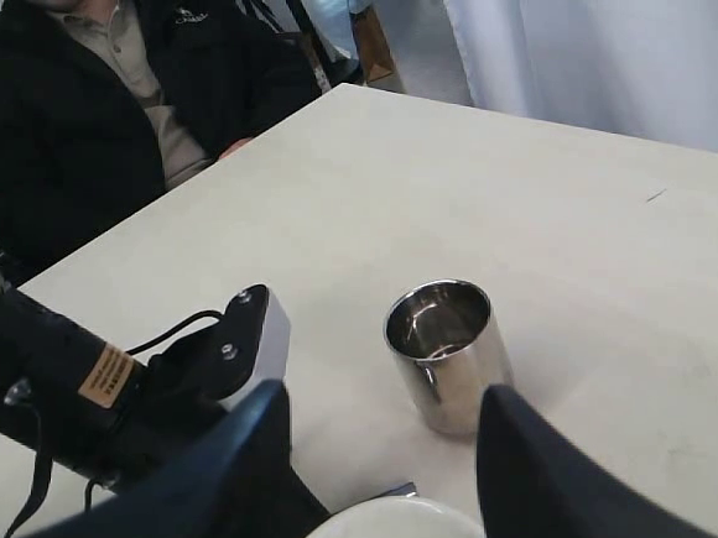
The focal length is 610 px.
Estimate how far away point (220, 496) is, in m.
0.07
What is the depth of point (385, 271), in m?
0.54
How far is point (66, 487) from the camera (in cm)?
47.7
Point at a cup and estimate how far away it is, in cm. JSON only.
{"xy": [442, 337], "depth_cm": 38.0}
